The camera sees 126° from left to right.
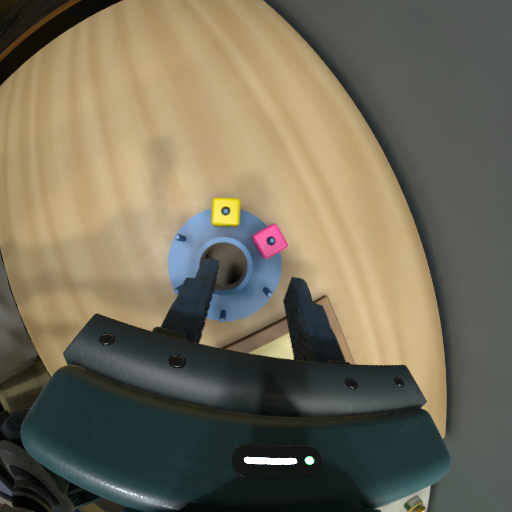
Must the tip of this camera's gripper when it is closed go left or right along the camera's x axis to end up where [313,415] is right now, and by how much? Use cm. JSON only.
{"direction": "right", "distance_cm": 1.7}

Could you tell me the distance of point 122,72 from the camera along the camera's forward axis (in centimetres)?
19.9

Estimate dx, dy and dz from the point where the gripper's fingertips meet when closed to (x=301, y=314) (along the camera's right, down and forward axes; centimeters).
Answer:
(2.5, 1.3, -3.7)

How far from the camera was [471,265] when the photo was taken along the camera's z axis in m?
0.182

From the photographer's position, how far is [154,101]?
0.206m

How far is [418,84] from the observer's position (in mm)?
143

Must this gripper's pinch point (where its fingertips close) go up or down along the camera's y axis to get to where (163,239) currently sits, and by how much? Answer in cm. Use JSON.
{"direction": "up", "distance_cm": 3.3}

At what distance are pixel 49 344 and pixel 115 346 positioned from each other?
281 millimetres

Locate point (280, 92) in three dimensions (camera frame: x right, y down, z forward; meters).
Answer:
(0.028, -0.188, 0.221)

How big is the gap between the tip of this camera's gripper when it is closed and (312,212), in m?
0.113

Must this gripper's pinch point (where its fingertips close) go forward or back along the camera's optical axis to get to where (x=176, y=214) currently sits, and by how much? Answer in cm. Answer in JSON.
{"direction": "forward", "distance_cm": 6.1}

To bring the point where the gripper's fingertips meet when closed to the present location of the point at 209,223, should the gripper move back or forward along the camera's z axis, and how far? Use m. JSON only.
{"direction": "forward", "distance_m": 0.060}

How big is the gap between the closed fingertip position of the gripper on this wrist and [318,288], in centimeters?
10.2

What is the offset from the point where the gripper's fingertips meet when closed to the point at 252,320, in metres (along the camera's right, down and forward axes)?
(-0.001, 0.046, 0.070)

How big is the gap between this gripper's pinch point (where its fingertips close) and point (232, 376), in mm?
99

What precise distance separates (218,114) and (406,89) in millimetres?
203

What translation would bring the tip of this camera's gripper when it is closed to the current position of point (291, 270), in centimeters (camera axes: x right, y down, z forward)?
(3.7, -0.3, 7.4)

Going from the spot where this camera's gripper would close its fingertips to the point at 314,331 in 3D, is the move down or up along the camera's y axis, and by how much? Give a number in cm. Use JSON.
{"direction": "down", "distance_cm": 1.8}

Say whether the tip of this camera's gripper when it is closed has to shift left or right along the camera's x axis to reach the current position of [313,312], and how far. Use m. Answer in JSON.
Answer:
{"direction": "right", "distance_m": 0.032}

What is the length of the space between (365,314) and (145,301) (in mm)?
235
